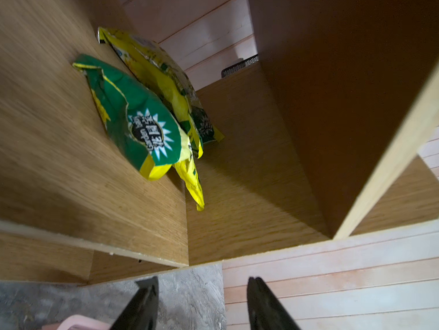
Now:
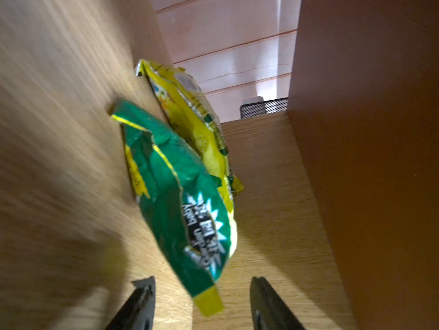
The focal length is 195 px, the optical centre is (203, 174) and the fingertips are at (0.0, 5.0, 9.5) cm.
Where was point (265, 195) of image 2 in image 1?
[243, 138]
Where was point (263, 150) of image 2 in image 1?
[240, 100]
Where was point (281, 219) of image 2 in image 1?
[257, 154]
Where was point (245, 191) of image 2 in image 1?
[225, 139]
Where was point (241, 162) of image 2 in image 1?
[220, 115]
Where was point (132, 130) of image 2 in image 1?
[91, 74]
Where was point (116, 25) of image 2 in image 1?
[73, 2]
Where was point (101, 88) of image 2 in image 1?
[63, 46]
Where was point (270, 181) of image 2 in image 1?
[247, 125]
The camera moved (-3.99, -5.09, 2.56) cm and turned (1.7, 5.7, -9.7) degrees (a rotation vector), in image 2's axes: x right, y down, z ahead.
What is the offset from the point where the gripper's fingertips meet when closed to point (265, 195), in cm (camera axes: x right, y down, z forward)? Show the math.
Same point in image 1: (243, 138)
Lens distortion: small, but non-square pixels can throw off triangulation
Depth by eye: about 22.5 cm
Right of the camera: about 7.3 cm
Down from the camera: about 2.2 cm
Offset = (right, down, depth) - fingertips = (7.3, 2.2, 22.5) - (0.0, 5.0, 9.5) = (7.3, -2.8, 13.0) cm
Between the fingers? no
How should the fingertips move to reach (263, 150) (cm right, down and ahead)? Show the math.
Same point in image 1: (240, 100)
Lens distortion: small, but non-square pixels can throw off triangulation
Depth by eye: about 25.4 cm
Right of the camera: about 7.9 cm
Down from the camera: about -3.0 cm
Offset = (right, down, depth) - fingertips = (7.9, -3.0, 25.4) - (0.0, 5.0, 9.5) = (7.9, -8.0, 15.9) cm
Between the fingers? no
